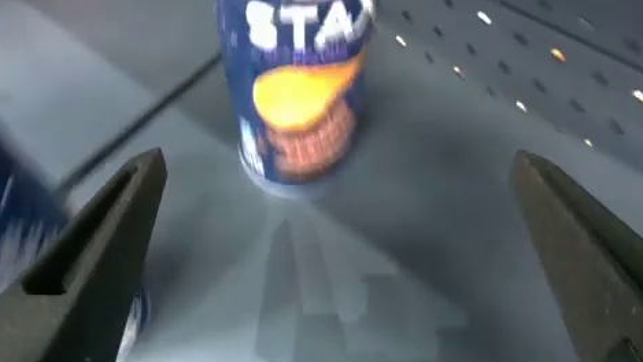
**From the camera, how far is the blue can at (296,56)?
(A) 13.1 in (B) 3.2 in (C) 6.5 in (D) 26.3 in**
C

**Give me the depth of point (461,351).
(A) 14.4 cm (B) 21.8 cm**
B

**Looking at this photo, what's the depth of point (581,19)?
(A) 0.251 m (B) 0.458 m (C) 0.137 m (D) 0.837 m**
A

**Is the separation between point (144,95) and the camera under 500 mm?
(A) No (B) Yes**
B

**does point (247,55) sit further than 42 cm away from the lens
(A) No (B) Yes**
A

